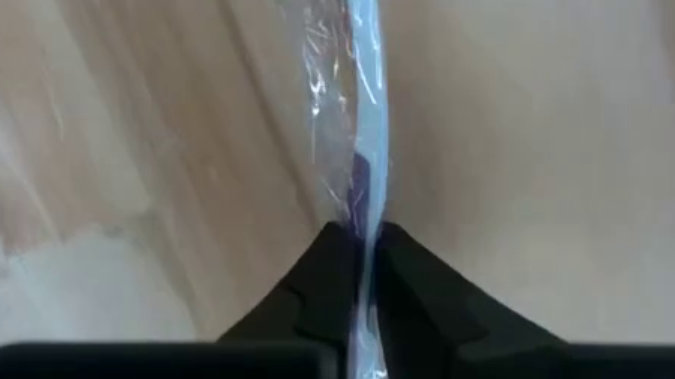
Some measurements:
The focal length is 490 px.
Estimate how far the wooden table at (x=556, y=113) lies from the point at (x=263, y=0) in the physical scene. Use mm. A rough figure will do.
63
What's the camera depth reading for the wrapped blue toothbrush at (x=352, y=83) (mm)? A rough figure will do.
100
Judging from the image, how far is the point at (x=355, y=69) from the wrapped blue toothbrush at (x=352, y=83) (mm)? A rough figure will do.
3
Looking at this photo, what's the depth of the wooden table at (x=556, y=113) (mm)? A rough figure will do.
100
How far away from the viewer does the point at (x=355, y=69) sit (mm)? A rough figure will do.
99
